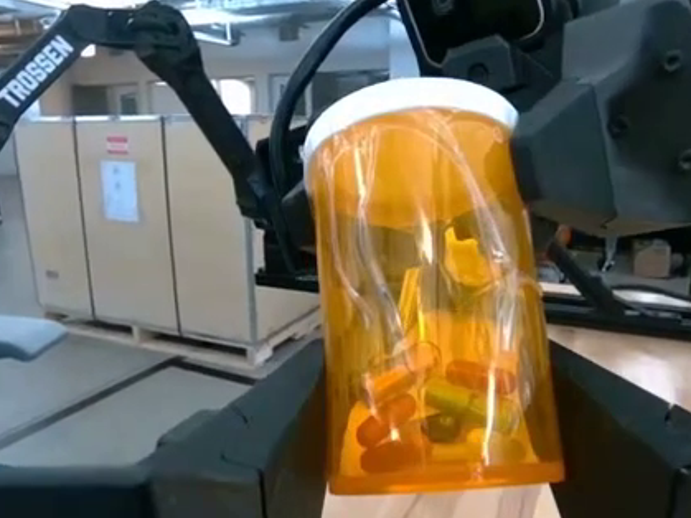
What would a ruler say the bottle seen at (436, 297) is, lengthwise?
A: 4 cm
B: 7 cm
C: 2 cm
B
How far should the jaws open to grab the bottle seen at (436, 297)?
A: 8 cm
B: 4 cm
B
Say the depth of the bottle seen at (436, 297).
A: 5 cm
B: 9 cm
C: 16 cm
D: 2 cm
B
